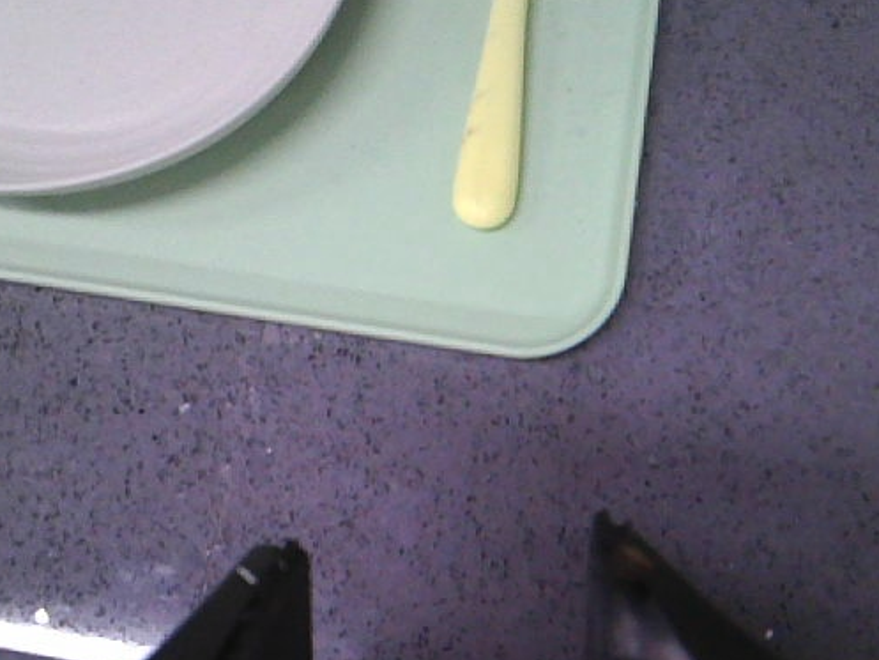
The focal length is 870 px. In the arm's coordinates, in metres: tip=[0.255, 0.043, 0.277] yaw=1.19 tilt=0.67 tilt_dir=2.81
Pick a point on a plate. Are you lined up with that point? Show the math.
Plate: at (69, 75)
Spot straight below the gripper: (468, 627)
Gap right in the picture ≈ -0.141 m
Gap up in the picture ≈ 0.200 m
Picture right, in the arm's axes = (cos(yaw), sin(yaw)) = (cos(1.19), sin(1.19)) = (0.372, 0.928)
Picture up, in the arm's axes = (-sin(yaw), cos(yaw)) = (-0.928, 0.372)
Move = gap right × picture right + gap up × picture up = -0.141 × (0.372, 0.928) + 0.200 × (-0.928, 0.372) = (-0.238, -0.056) m
New position = tip + move = (0.255, 0.043) + (-0.238, -0.056) = (0.017, -0.013) m
Length of the move = √((-0.238)² + (-0.056)²) = 0.244 m
Lined up (within 0.02 m)? 0.244 ≥ 0.02, so no
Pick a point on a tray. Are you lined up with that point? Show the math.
Tray: at (317, 222)
Spot straight below the gripper: (468, 627)
Gap right in the picture ≈ -0.049 m
Gap up in the picture ≈ 0.140 m
Picture right, in the arm's axes = (cos(yaw), sin(yaw)) = (cos(1.19), sin(1.19)) = (0.372, 0.928)
Picture up, in the arm's axes = (-sin(yaw), cos(yaw)) = (-0.928, 0.372)
Move = gap right × picture right + gap up × picture up = -0.049 × (0.372, 0.928) + 0.140 × (-0.928, 0.372) = (-0.148, 0.007) m
New position = tip + move = (0.255, 0.043) + (-0.148, 0.007) = (0.107, 0.050) m
Length of the move = √((-0.148)² + 0.007²) = 0.148 m
Lined up (within 0.02 m)? 0.148 ≥ 0.02, so no
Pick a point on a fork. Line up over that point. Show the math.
Fork: at (487, 186)
Spot straight below the gripper: (468, 627)
Gap right in the picture ≈ 0.012 m
Gap up in the picture ≈ 0.148 m
Picture right, in the arm's axes = (cos(yaw), sin(yaw)) = (cos(1.19), sin(1.19)) = (0.372, 0.928)
Picture up, in the arm's axes = (-sin(yaw), cos(yaw)) = (-0.928, 0.372)
Move = gap right × picture right + gap up × picture up = 0.012 × (0.372, 0.928) + 0.148 × (-0.928, 0.372) = (-0.133, 0.066) m
New position = tip + move = (0.255, 0.043) + (-0.133, 0.066) = (0.122, 0.109) m
Length of the move = √((-0.133)² + 0.066²) = 0.148 m
Already lined up (within 0.02 m)? 0.148 ≥ 0.02, so no
